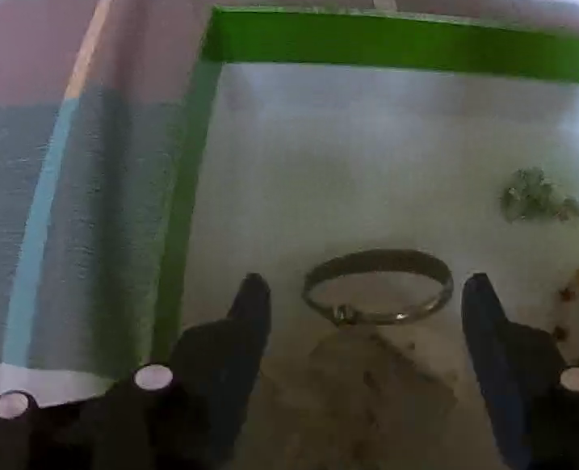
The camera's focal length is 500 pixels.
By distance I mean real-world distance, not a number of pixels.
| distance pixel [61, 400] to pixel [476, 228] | 8.4 inches |
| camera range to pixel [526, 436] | 2.7 inches |
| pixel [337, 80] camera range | 9.3 inches |
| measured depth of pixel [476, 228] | 9.2 inches |
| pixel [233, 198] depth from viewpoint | 9.4 inches |
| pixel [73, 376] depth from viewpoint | 8.0 inches |
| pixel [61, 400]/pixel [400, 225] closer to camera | pixel [61, 400] |
